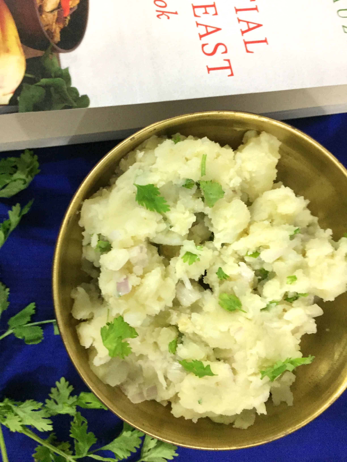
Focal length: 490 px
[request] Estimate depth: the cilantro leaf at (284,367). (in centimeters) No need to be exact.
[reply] 22 centimetres.
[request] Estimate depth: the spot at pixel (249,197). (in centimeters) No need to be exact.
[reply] 24 centimetres.
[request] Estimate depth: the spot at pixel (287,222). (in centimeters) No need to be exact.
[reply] 24 centimetres.
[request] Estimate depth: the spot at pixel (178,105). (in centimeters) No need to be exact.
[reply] 25 centimetres.
